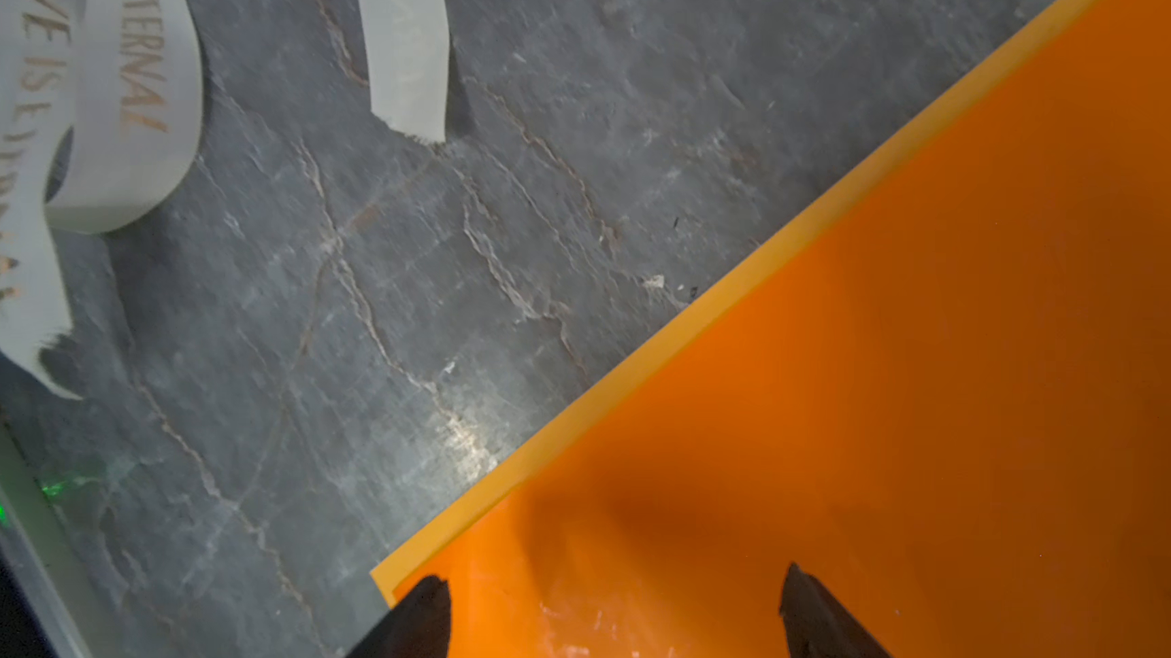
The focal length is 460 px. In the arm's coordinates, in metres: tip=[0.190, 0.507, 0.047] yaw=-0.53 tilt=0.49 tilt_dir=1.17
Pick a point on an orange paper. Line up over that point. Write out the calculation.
Orange paper: at (946, 371)
Where the gripper would land: (617, 536)
Error right in the picture ≈ 0.088 m
Error up in the picture ≈ 0.044 m
Picture right, in the arm's axes = (cos(yaw), sin(yaw)) = (cos(-0.53), sin(-0.53)) = (0.863, -0.506)
Picture up, in the arm's axes = (-sin(yaw), cos(yaw)) = (0.506, 0.863)
Move = error right × picture right + error up × picture up = 0.088 × (0.863, -0.506) + 0.044 × (0.506, 0.863) = (0.098, -0.007) m
Target = tip + move = (0.190, 0.507) + (0.098, -0.007) = (0.288, 0.500) m
Length of the move = √(0.098² + (-0.007)²) = 0.098 m
Lined up before moving (within 0.02 m)? 0.098 ≥ 0.02, so no
